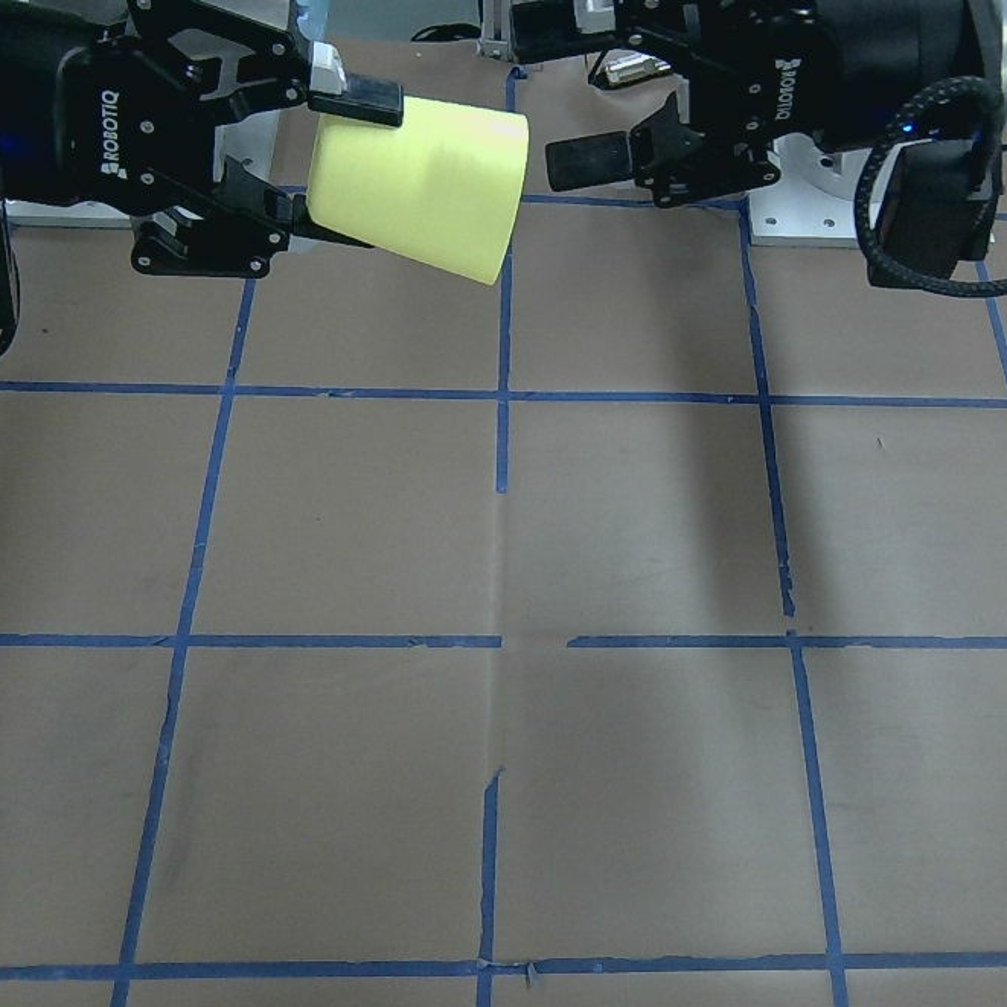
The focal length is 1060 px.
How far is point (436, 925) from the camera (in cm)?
74.5
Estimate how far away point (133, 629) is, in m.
0.84
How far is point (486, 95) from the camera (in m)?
1.16
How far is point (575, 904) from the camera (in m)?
0.76
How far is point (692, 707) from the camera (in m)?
0.83
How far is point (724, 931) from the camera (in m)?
0.75
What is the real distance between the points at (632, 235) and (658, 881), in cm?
62.0
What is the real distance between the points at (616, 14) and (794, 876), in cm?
61.8
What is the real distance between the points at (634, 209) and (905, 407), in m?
0.34
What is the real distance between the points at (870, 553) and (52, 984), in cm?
69.0
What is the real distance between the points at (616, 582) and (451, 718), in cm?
17.4
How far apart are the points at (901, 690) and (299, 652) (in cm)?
47.9
